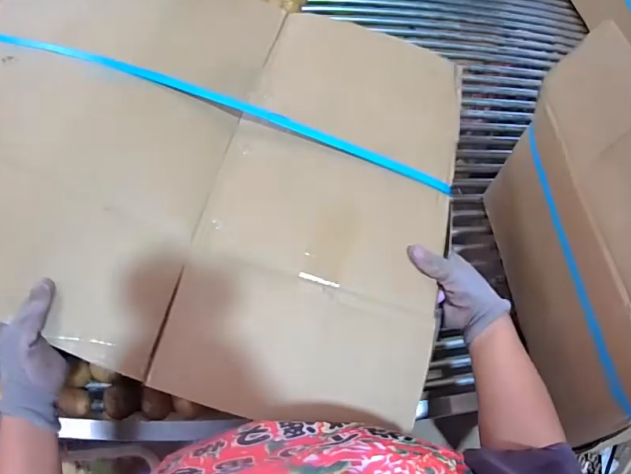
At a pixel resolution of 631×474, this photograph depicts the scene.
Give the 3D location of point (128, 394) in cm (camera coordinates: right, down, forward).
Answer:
(-22.7, 19.7, 54.1)

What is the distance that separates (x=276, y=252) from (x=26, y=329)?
0.831 feet

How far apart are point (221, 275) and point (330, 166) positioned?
174mm

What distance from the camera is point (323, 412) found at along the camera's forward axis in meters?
0.44

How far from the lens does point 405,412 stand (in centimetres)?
46.8

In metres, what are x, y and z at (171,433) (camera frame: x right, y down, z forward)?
(-0.162, 0.230, 0.508)

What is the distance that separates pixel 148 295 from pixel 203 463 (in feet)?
0.56

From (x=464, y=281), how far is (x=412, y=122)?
0.21 m

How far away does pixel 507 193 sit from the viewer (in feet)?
2.10

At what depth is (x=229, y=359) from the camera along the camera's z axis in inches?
17.22

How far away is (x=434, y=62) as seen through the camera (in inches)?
25.24

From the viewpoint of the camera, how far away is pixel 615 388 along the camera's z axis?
15.86 inches

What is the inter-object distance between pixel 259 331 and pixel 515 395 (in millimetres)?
258

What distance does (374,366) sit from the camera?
0.47 m

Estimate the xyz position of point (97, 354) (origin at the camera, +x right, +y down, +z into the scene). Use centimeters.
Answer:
(-19.8, 10.9, 40.1)

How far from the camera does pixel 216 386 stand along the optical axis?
42.7 cm

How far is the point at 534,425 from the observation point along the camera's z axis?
397 millimetres
